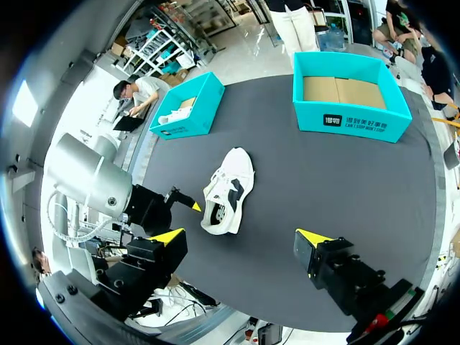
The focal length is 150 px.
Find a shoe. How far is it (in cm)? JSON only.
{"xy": [232, 181], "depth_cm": 44.6}
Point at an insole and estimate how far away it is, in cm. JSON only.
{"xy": [218, 213], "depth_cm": 46.3}
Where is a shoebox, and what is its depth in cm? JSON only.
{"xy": [205, 88], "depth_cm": 58.5}
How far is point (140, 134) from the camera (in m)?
1.140
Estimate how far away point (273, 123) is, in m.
0.520
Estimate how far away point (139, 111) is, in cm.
131.4
